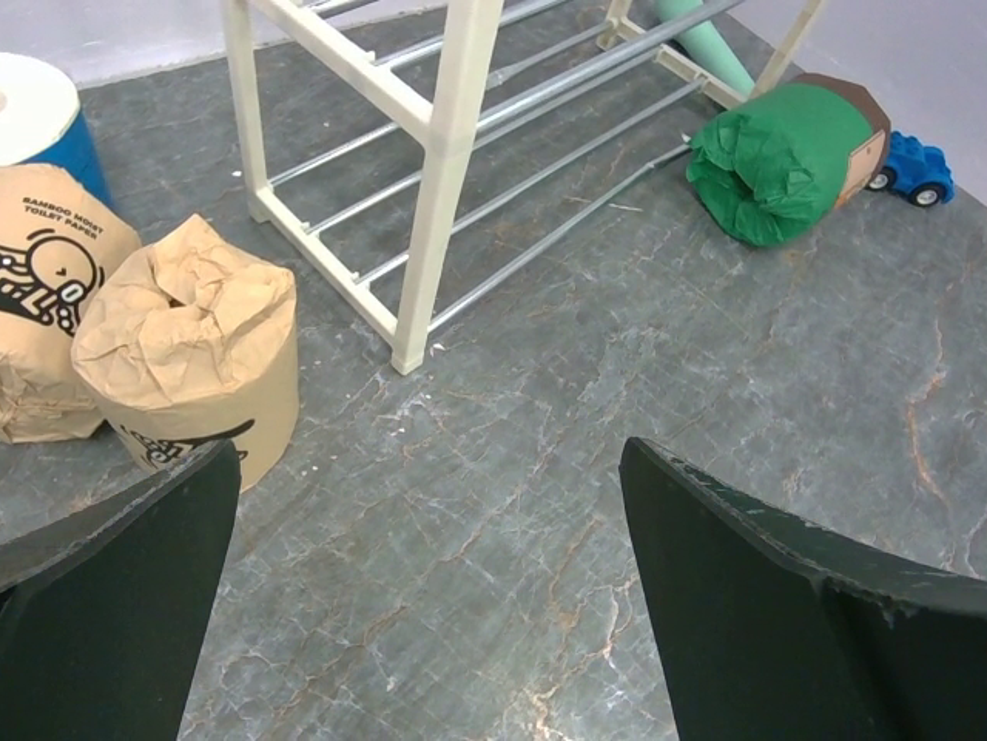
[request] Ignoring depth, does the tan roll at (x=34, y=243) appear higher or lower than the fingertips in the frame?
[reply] The tan roll at (x=34, y=243) is higher in the frame.
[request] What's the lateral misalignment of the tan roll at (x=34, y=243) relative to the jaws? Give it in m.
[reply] Just about 0.206 m to the left.
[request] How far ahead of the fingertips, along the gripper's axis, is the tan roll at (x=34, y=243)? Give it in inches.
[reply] It's 7.5 in.
